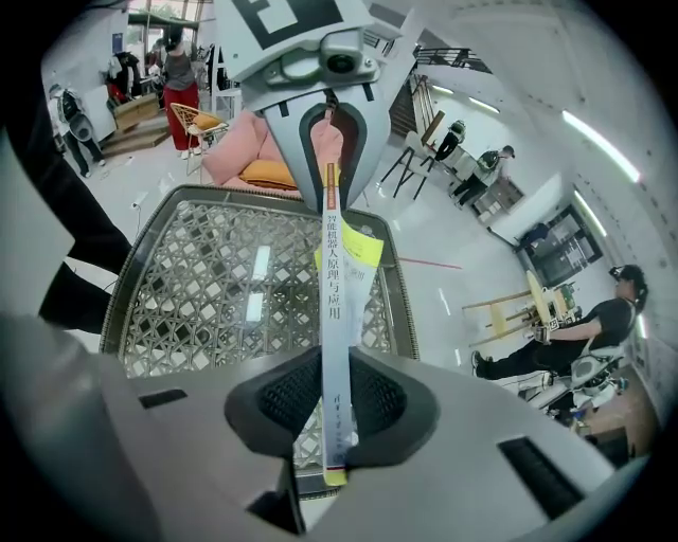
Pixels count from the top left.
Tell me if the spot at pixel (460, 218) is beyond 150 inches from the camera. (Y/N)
N
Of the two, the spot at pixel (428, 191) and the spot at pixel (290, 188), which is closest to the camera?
spot at pixel (290, 188)
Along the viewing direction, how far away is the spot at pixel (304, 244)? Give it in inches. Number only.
14.2
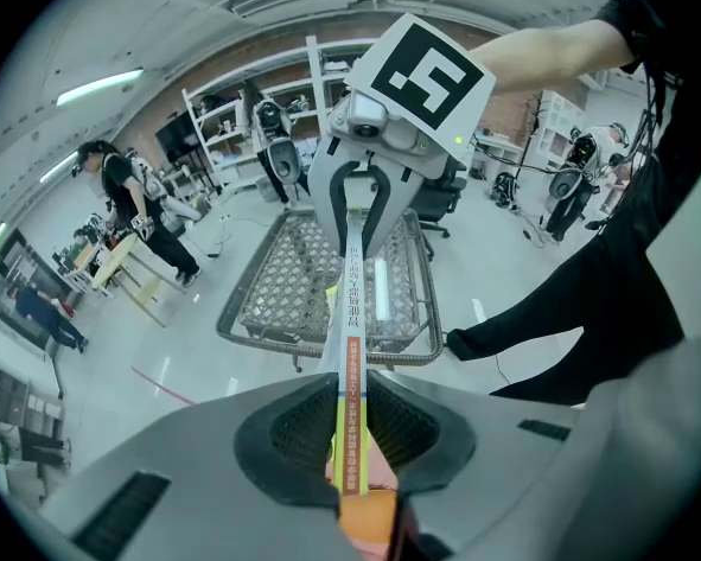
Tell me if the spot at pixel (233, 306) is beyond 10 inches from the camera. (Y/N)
Y
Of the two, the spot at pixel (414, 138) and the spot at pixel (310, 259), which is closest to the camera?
spot at pixel (414, 138)
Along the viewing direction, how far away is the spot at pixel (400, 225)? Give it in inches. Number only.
27.5
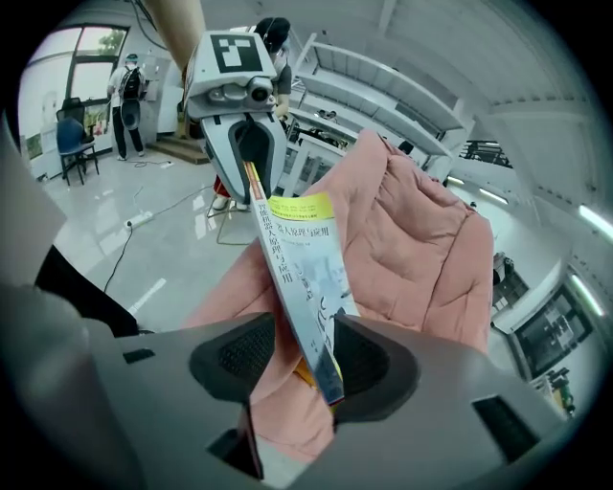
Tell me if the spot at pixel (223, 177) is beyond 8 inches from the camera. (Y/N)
N
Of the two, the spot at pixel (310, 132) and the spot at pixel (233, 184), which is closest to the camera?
spot at pixel (233, 184)
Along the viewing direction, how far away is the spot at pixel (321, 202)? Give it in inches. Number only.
9.6
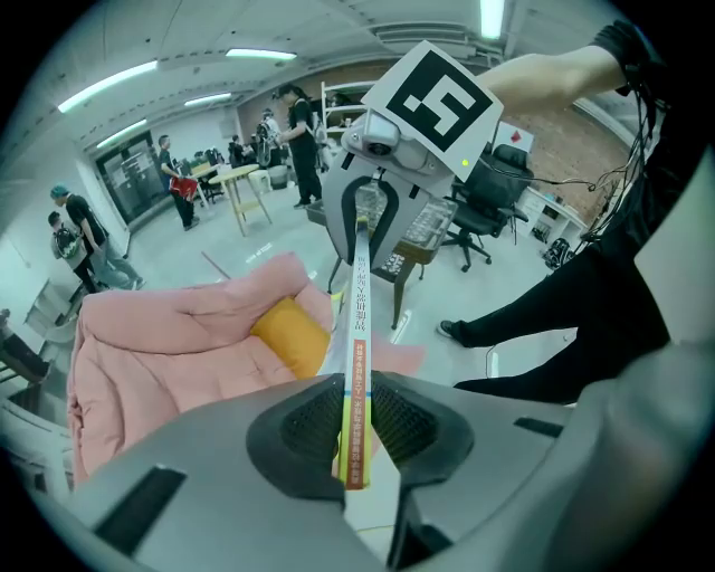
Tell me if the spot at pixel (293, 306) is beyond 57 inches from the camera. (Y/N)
N
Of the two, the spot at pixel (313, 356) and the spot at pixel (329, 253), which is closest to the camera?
spot at pixel (313, 356)
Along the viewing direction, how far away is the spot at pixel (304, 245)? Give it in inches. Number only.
68.1
